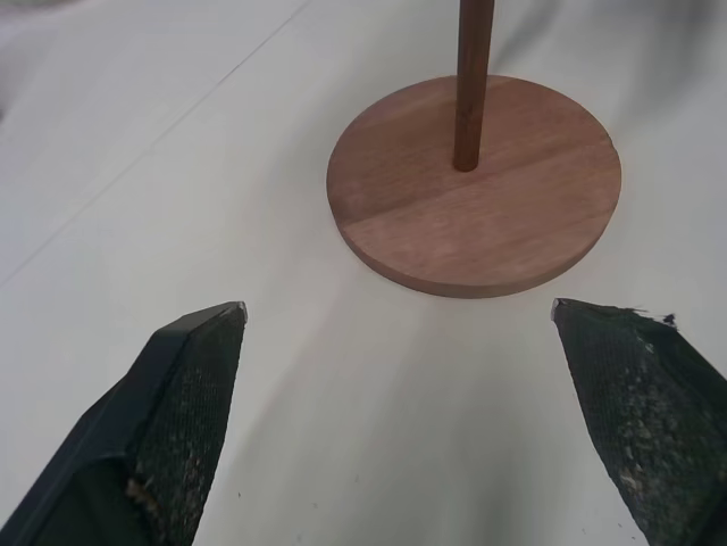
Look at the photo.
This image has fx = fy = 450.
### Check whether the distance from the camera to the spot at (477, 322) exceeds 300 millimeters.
no

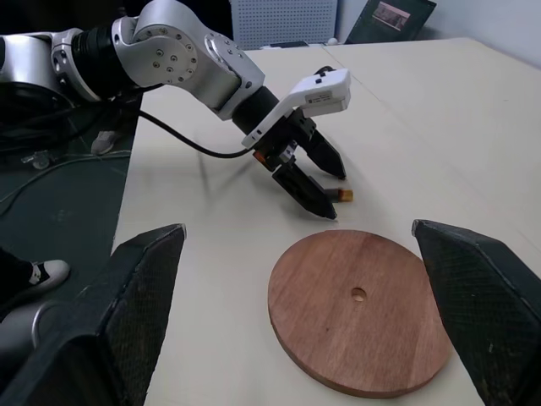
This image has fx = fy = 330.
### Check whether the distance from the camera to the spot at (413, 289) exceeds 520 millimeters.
no

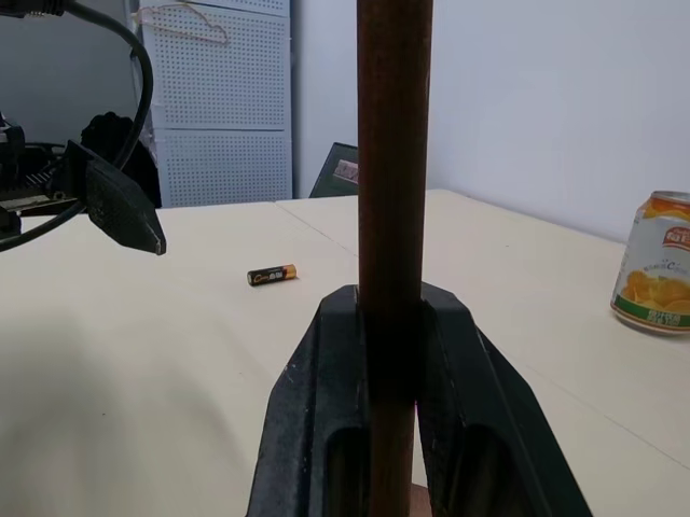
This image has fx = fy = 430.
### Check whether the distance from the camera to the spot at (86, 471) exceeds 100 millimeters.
yes

